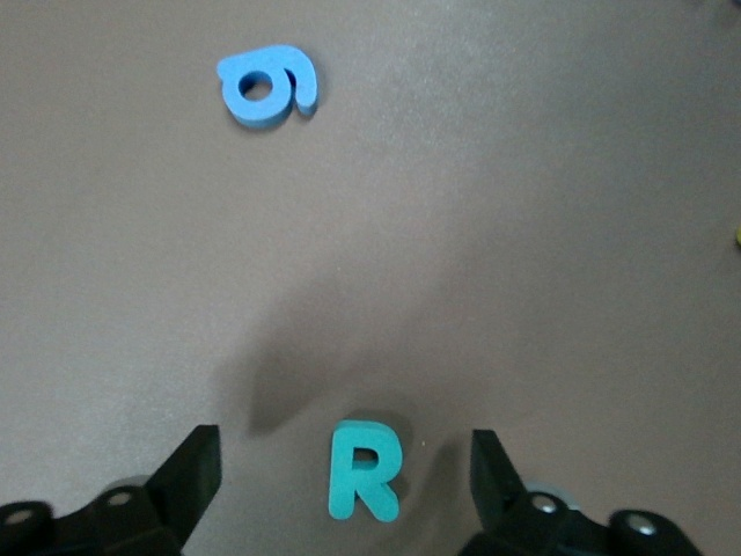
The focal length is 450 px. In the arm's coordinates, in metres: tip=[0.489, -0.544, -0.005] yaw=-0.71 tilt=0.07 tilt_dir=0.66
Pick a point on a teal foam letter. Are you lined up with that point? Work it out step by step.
Teal foam letter: at (361, 477)
Where the gripper would land: (346, 452)
Error right in the image: about 0.005 m
Error up in the image: about -0.007 m
Image right, in the arm's axes = (cos(yaw), sin(yaw)) = (cos(-0.71), sin(-0.71)) = (0.758, -0.652)
Image up, in the arm's axes = (-sin(yaw), cos(yaw)) = (0.652, 0.758)
Move = error right * image right + error up * image up = 0.005 * (0.758, -0.652) + (-0.007) * (0.652, 0.758) = (-0.001, -0.009) m
New position = tip + move = (0.489, -0.544) + (-0.001, -0.009) = (0.488, -0.553) m
Distance to move = sqrt((-0.001)^2 + (-0.009)^2) = 0.009 m
Lined up (within 0.02 m)? 0.009 < 0.02, so yes
